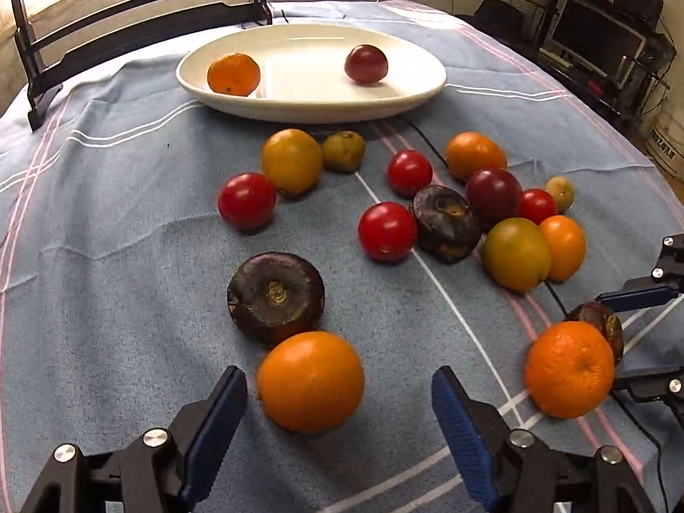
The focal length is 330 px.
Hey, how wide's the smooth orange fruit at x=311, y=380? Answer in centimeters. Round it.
4 cm
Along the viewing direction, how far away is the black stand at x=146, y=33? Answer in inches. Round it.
12 in
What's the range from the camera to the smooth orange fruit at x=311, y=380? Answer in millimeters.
106 mm
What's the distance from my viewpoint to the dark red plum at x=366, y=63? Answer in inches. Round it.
10 in
